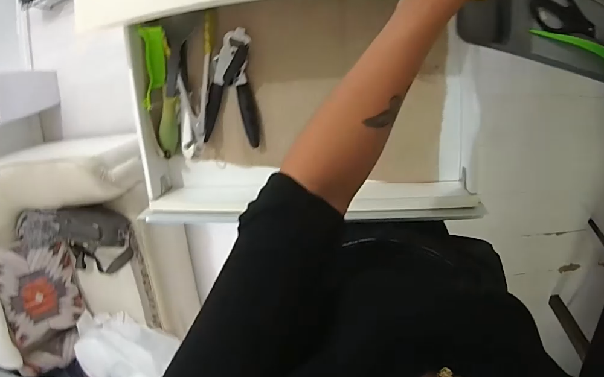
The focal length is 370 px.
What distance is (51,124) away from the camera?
1.435 metres

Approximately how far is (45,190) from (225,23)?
2.561 feet

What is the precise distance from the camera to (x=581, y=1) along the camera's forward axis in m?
0.332

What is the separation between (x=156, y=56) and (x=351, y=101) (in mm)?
431

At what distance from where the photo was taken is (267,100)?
1.941 ft

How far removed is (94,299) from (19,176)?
1.847 ft

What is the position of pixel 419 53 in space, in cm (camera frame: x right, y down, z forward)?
(10.6, -11.8, 30.2)

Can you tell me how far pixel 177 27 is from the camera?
1.720 feet

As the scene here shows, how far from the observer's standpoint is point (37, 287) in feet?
3.281

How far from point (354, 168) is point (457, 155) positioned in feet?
1.137

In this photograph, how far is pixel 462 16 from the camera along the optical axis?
355mm

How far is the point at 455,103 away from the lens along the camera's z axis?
1.823 feet

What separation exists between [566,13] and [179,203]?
682mm

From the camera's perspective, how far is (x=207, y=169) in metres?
0.671

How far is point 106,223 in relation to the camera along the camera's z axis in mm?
984

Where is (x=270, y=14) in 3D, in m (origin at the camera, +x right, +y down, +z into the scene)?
(-0.045, -0.276, 0.542)

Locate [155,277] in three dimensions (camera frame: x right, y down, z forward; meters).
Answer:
(-0.482, 0.305, 1.152)
